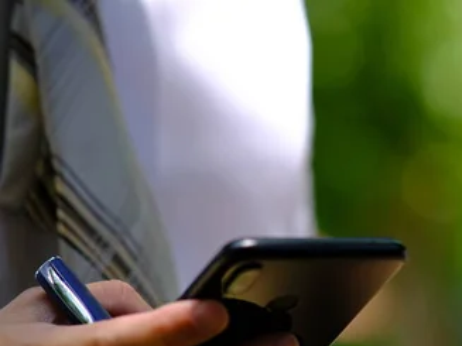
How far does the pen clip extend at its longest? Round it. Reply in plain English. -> around 4 centimetres
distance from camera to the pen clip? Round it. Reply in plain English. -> Estimated at 97 centimetres.
